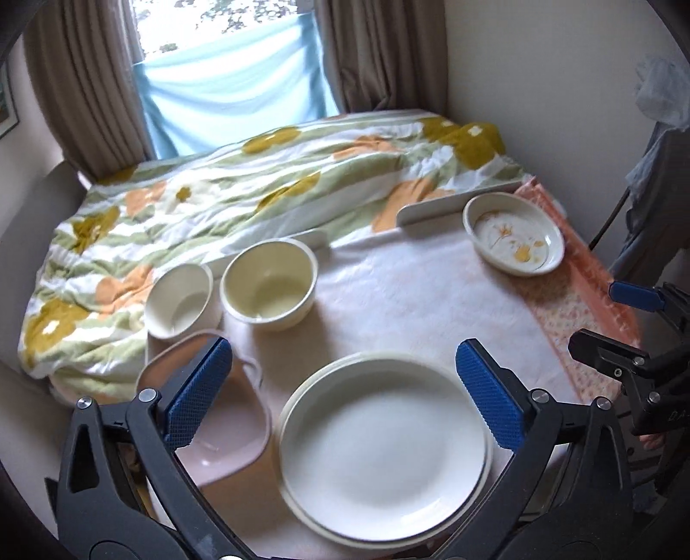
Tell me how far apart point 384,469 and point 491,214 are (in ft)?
1.35

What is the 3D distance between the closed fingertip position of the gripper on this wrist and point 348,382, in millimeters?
130

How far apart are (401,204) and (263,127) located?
102.9 centimetres

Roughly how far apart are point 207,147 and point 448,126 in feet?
4.14

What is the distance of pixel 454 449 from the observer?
188 millimetres

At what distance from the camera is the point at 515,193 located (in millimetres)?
401

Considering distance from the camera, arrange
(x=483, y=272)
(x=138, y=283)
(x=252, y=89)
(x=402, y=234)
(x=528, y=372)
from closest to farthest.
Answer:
(x=528, y=372) < (x=483, y=272) < (x=402, y=234) < (x=138, y=283) < (x=252, y=89)

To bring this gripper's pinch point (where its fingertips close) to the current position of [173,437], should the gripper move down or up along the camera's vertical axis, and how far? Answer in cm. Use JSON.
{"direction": "down", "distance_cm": 1.8}

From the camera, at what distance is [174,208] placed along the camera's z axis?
0.81 meters

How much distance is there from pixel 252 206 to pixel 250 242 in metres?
0.20

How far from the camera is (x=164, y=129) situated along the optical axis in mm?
1093

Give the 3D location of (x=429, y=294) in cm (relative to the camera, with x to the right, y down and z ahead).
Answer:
(10.7, 3.7, 32.5)

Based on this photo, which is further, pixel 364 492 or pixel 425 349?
pixel 425 349

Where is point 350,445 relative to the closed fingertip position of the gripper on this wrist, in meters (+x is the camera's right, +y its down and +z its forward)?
(0.006, 0.129, 0.072)

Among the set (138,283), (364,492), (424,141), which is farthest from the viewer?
(424,141)

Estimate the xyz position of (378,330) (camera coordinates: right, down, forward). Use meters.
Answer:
(0.039, 0.074, 0.301)

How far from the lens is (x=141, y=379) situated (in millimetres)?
210

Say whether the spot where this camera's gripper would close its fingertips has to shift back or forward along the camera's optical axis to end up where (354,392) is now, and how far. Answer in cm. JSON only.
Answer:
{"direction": "forward", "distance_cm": 10.4}

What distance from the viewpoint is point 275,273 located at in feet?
1.11

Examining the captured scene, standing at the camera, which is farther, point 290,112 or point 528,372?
point 290,112

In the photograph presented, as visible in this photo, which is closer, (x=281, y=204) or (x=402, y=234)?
(x=402, y=234)

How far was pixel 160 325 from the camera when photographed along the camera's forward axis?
28.3cm

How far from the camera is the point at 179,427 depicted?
6.1 cm

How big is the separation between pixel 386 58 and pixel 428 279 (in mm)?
1249

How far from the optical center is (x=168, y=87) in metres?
0.93

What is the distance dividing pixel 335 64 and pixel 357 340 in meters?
1.38

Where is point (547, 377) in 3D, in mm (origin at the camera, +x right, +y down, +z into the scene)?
(244, 135, 230)
